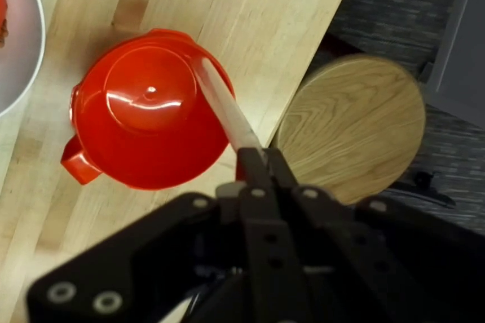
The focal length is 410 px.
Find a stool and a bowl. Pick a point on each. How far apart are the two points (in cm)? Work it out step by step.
Stool: pixel (352, 129), depth ≈ 83.6 cm
Bowl: pixel (149, 163), depth ≈ 41.7 cm
Offset in the image plane ≈ 37.2 cm
Depth offset = 83.6 − 41.7 = 41.9 cm
Straight-line distance = √(offset in the image plane² + depth offset²) = √(37.2² + 41.9²) = 56.0 cm
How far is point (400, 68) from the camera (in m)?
0.802
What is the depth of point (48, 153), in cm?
43.4
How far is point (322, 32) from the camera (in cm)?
43.1
